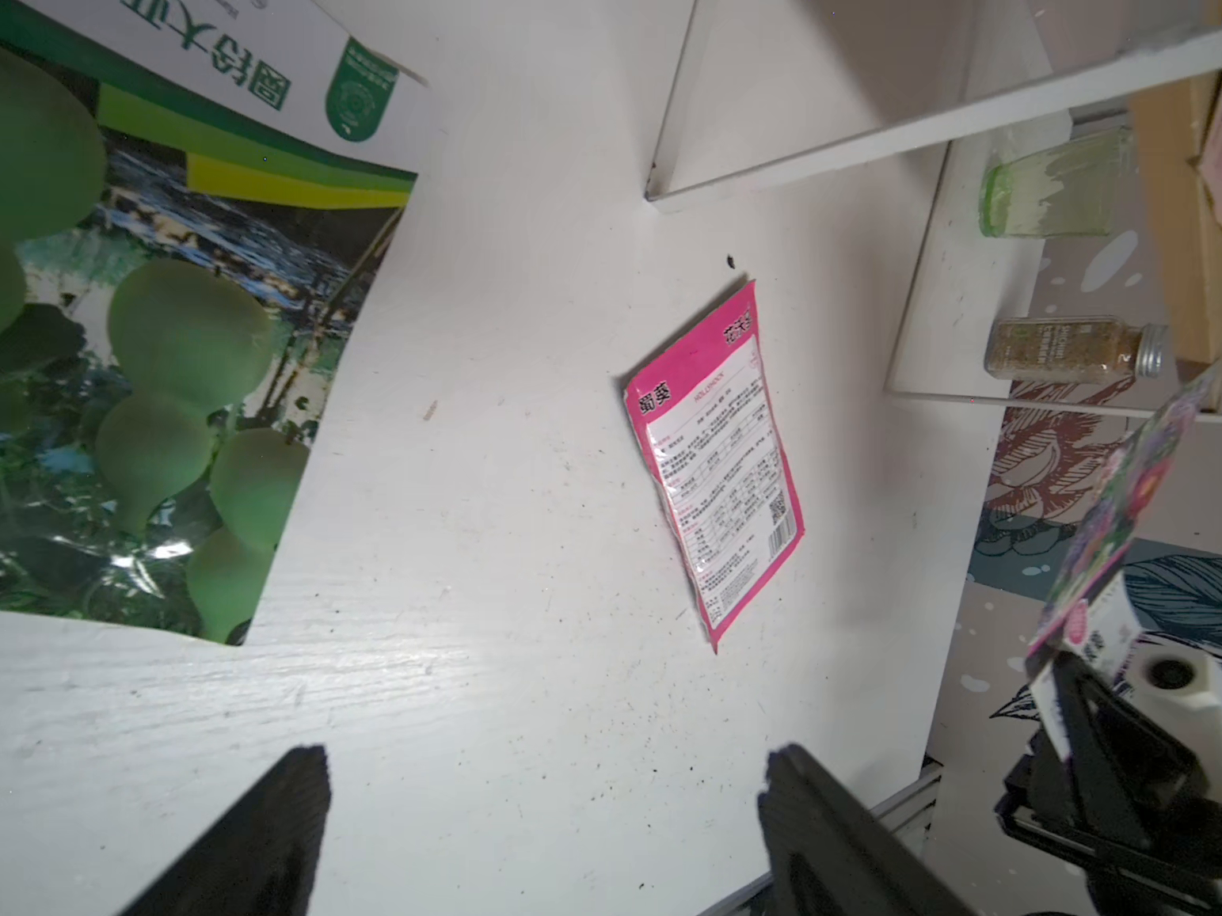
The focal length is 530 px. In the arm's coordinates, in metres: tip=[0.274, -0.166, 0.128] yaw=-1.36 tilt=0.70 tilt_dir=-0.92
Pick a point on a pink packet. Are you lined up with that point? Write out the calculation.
Pink packet: pixel (695, 397)
Where the gripper would land if it went straight down: (343, 565)
Gap right in the picture ≈ 0.180 m
Gap up in the picture ≈ 0.046 m
Picture right, in the arm's axes = (cos(yaw), sin(yaw)) = (cos(-1.36), sin(-1.36)) = (0.209, -0.978)
Picture up, in the arm's axes = (-sin(yaw), cos(yaw)) = (0.978, 0.209)
Move = gap right * picture right + gap up * picture up = 0.180 * (0.209, -0.978) + 0.046 * (0.978, 0.209) = (0.083, -0.166) m
New position = tip + move = (0.274, -0.166) + (0.083, -0.166) = (0.357, -0.332) m
Length of the move = sqrt(0.083^2 + (-0.166)^2) = 0.186 m
Lined up (within 0.02 m)? 0.186 >= 0.02, so no
